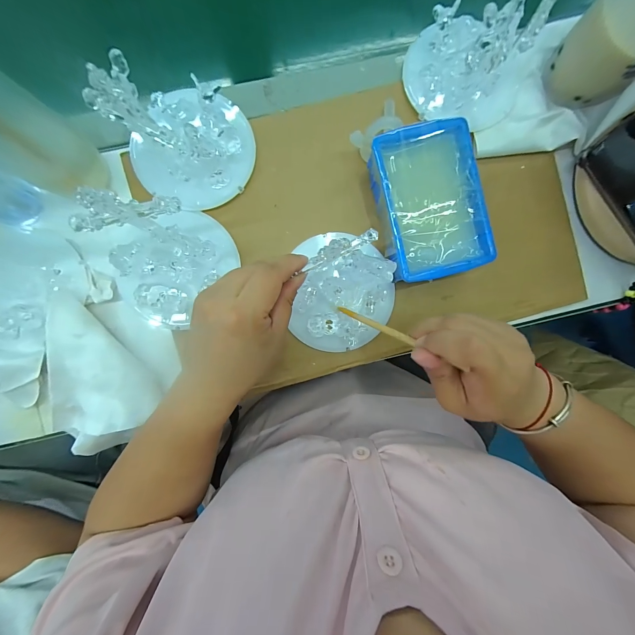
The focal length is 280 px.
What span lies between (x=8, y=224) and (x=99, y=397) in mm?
189

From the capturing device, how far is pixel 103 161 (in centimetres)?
29.4

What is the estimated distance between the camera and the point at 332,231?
0.317m

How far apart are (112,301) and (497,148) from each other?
0.462m

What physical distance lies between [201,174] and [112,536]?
342mm

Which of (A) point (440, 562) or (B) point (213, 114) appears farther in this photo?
(B) point (213, 114)

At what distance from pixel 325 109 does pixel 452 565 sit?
0.419m

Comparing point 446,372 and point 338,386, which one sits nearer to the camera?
point 446,372

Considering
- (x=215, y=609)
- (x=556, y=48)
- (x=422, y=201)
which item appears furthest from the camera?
(x=556, y=48)

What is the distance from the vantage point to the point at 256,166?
0.310 m

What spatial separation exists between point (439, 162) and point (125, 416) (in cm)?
41.9

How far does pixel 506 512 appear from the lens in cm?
19.1

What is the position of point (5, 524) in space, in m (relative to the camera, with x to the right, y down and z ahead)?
(-0.441, 0.293, 0.395)

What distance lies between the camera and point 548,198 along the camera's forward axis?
0.327 metres

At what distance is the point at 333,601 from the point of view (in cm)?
15.7

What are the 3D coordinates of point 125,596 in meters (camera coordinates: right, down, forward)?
(-0.121, 0.176, 0.176)

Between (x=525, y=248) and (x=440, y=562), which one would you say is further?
(x=525, y=248)

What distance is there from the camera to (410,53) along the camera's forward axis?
12.33 inches

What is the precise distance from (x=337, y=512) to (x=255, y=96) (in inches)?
16.16

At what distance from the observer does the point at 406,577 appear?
0.165 metres

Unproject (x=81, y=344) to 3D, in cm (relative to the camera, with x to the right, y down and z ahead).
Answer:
(-23.6, 2.7, 27.9)

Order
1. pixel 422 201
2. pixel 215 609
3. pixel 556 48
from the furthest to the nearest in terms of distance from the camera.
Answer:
1. pixel 556 48
2. pixel 422 201
3. pixel 215 609

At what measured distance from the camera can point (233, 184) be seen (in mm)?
303
